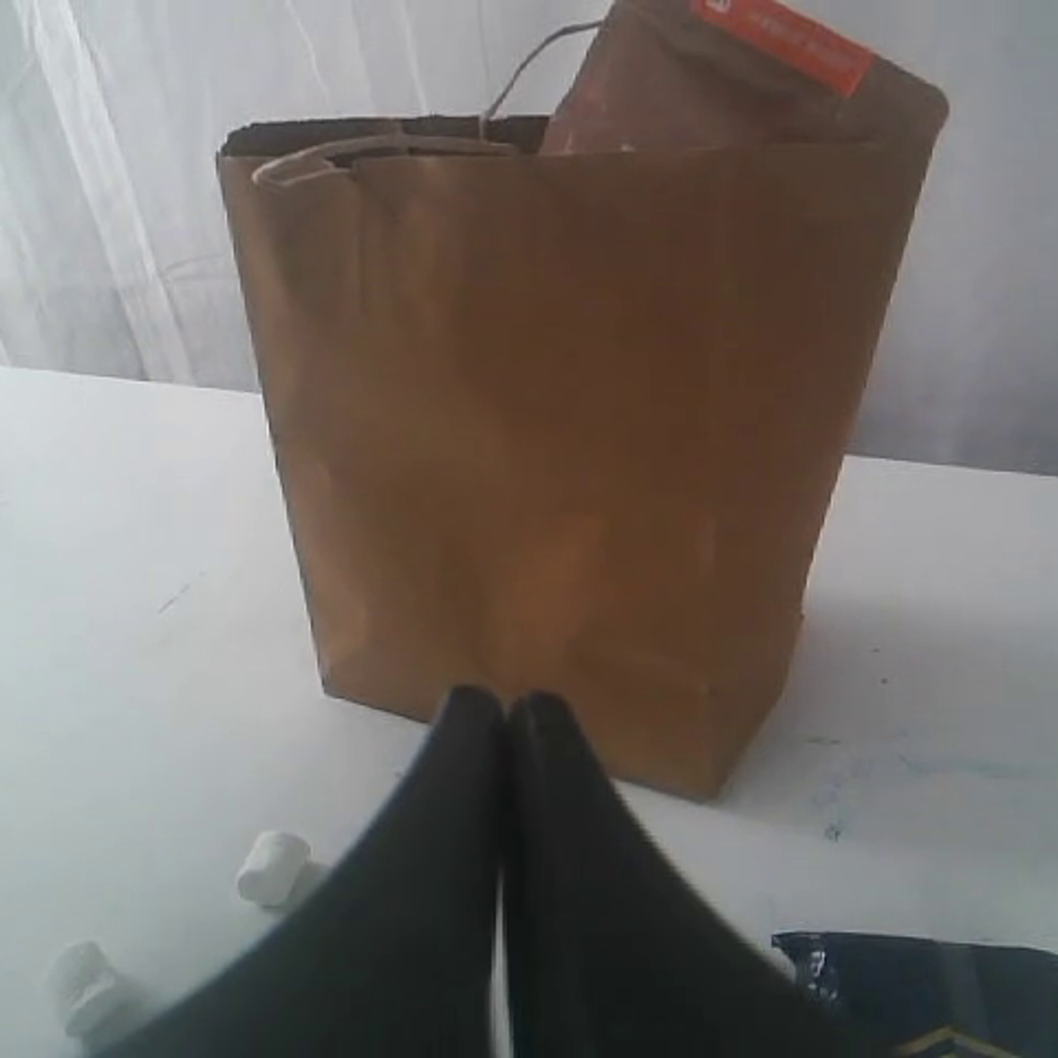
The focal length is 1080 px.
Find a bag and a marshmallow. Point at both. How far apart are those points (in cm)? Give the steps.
Bag: at (565, 384), depth: about 40.9 cm
Marshmallow: at (267, 880), depth: about 46.4 cm
Offset across the image: about 24.0 cm
Depth offset = 46.4 - 40.9 = 5.5 cm
Straight-line distance = sqrt(offset across the image^2 + depth offset^2) = sqrt(24.0^2 + 5.5^2) = 24.6 cm
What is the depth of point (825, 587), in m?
0.605
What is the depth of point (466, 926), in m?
0.074
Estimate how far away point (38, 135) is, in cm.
103.8
